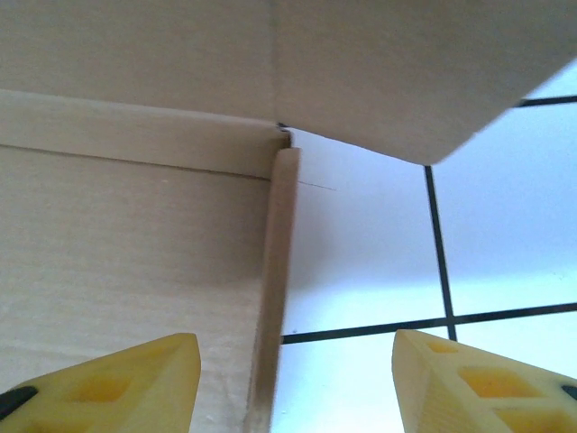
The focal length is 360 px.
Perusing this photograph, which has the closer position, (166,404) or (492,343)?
(166,404)

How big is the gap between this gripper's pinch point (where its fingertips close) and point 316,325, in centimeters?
6.9

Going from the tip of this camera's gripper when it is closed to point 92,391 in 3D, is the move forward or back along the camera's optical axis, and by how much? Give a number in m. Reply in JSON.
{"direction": "back", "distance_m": 0.023}

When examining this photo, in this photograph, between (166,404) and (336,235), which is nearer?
(166,404)

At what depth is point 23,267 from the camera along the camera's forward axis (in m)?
0.161

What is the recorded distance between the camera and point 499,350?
0.527 feet

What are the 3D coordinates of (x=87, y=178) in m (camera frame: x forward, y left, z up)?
(0.166, 0.094, 0.020)

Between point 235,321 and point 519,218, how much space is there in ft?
0.465

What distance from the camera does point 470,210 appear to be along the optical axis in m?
0.168

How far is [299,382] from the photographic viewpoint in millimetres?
157

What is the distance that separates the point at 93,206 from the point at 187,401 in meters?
0.115

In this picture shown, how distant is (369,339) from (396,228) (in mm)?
52

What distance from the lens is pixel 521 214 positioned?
6.63 inches

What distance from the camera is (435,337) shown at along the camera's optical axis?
0.274 ft

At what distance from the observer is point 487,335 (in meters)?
0.161

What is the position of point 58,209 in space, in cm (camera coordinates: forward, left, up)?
(16.4, 10.7, 0.5)

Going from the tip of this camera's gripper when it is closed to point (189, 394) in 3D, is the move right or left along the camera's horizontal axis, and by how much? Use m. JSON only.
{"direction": "left", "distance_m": 0.026}

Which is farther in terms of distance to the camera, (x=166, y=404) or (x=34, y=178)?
(x=34, y=178)

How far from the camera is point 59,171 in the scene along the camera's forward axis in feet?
0.545

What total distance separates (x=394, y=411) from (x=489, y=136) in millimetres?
136

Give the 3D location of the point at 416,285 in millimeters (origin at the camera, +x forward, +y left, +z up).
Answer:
(163, -59, -30)

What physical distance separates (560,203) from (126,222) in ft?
0.675

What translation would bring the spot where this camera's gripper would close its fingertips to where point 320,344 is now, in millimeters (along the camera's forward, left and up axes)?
(66, -12, -21)

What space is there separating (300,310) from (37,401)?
112mm

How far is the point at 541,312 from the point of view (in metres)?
0.163
